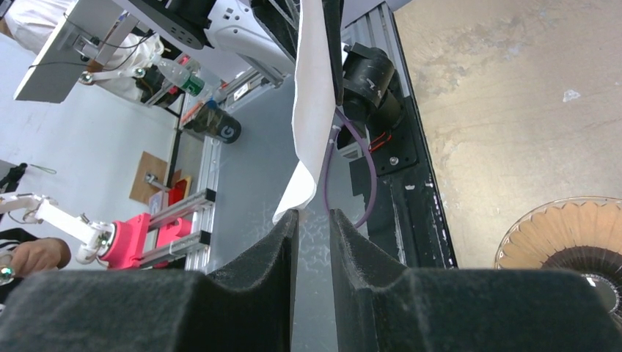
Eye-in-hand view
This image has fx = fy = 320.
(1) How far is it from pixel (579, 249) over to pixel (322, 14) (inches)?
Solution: 9.1 inches
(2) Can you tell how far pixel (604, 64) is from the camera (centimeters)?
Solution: 37.6 centimeters
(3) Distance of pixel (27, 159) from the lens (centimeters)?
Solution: 194.5 centimeters
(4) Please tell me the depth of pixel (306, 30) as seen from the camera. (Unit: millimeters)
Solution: 139 millimeters
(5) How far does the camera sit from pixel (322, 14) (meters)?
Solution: 0.142 meters
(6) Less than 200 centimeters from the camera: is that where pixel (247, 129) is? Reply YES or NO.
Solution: YES
